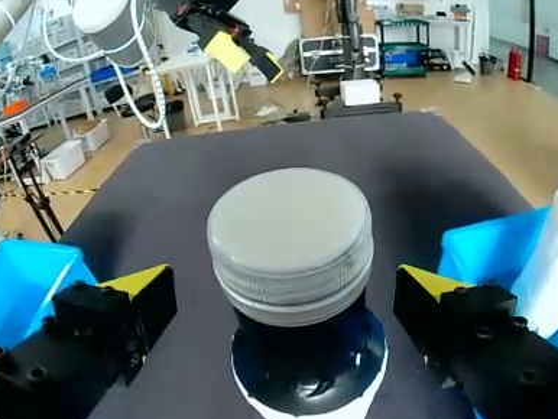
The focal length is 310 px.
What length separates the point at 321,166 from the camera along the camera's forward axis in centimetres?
46.8

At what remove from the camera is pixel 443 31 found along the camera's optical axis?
337.8 cm

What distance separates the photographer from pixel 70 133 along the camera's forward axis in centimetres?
285.0

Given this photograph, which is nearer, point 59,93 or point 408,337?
point 408,337

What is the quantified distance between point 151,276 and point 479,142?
2.411 meters

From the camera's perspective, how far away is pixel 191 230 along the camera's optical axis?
38.3 cm

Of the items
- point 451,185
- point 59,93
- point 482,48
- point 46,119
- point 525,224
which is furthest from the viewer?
point 46,119

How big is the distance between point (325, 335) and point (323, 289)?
0.065 feet

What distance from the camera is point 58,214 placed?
185.7cm

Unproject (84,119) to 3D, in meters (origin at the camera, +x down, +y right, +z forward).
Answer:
(-1.224, -2.937, 3.761)

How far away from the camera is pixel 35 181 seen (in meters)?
1.076

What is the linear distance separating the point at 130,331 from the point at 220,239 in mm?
42

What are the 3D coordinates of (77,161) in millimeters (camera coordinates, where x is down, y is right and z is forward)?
(-378, -1901, 2399)

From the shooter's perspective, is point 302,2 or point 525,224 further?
point 302,2

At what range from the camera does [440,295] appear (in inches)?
3.03

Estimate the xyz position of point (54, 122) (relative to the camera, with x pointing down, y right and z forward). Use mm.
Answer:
(-1238, -3677, 3823)

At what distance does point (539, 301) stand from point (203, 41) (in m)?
0.374

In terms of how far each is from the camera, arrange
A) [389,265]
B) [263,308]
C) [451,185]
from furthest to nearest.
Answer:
[451,185]
[389,265]
[263,308]

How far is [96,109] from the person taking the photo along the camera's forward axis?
389.1 centimetres

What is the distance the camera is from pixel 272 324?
2.69 inches

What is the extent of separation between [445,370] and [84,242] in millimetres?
453

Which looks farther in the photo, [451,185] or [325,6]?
[325,6]

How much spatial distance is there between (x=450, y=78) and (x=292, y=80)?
6.699 ft
